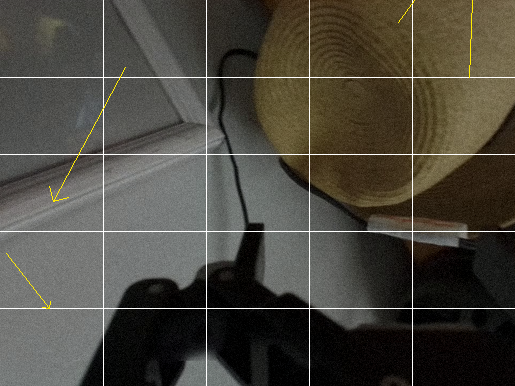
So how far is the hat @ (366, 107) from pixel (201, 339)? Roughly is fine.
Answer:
0.17 meters
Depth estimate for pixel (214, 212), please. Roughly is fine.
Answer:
0.35 meters
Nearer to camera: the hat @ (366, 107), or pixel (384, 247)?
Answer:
The hat @ (366, 107)
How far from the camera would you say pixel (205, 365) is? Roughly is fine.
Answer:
0.31 meters
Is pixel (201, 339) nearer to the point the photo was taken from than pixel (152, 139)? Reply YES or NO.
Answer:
YES
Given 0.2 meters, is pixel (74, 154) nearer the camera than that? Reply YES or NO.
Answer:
NO
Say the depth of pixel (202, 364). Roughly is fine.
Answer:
0.31 meters
